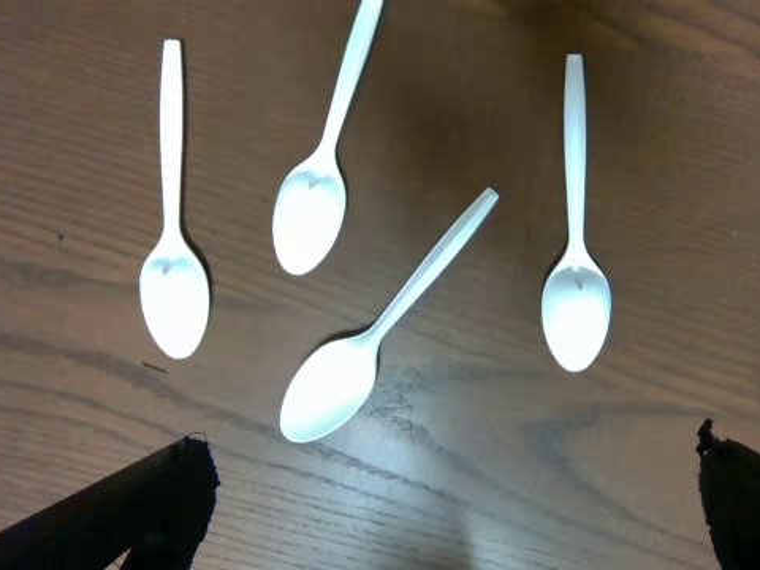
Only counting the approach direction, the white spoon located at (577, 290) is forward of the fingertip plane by 18 cm.
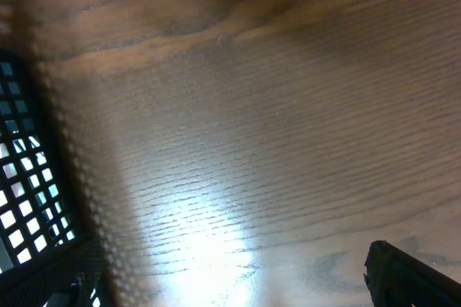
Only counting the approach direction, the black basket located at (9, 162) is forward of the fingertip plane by 7 cm.
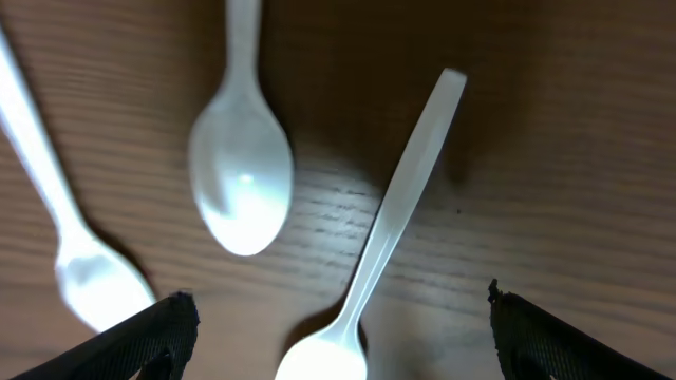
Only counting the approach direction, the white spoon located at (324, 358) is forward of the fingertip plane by 3 cm.
